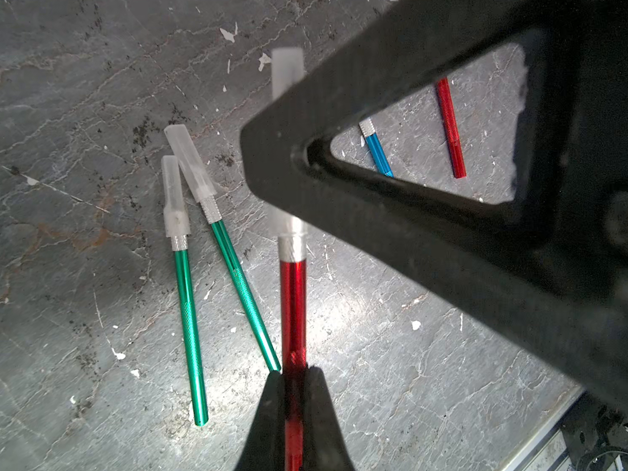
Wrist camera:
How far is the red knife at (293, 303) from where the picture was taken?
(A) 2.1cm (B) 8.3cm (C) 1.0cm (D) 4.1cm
B
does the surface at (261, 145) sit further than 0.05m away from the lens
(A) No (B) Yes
B
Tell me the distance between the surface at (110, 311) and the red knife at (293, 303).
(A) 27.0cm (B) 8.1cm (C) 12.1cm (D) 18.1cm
C
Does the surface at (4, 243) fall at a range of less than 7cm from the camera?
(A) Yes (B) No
B
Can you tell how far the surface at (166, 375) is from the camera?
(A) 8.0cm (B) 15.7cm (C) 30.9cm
B
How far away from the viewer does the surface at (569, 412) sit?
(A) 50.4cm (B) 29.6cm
B
